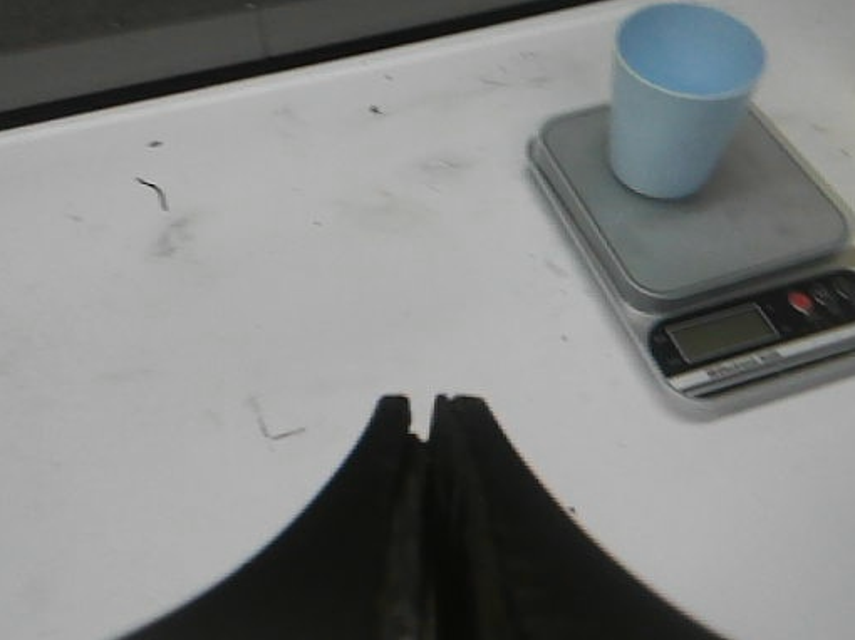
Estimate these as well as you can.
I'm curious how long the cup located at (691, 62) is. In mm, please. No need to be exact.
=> Around 101 mm
